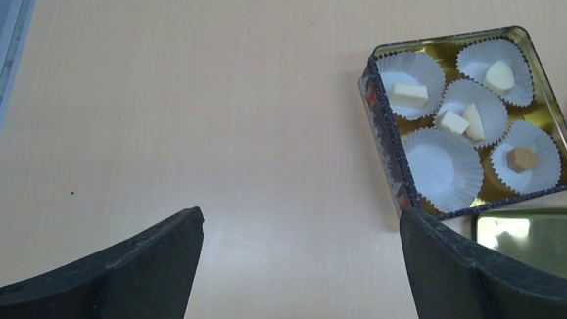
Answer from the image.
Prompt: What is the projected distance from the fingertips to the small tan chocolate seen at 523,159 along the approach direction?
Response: about 17 cm

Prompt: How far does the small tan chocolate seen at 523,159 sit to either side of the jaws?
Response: right 21 cm

